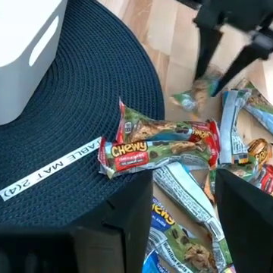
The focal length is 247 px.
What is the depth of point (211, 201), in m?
0.242
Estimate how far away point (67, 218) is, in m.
0.198
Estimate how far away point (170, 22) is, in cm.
39.6
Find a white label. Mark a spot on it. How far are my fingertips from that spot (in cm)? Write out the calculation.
Where the fingertips would meet: pixel (185, 181), depth ~ 11.0 cm
White label: pixel (52, 168), depth ~ 21.2 cm
Ahead = object depth - fingertip depth = 21.2 - 11.0 = 10.2 cm
Right of the fingertips ~ -10.6 cm
Down from the fingertips ~ 0.7 cm
Straight-line distance = sqrt(ahead**2 + right**2 + down**2) = sqrt(10.2**2 + (-10.6)**2 + 0.7**2) = 14.7 cm
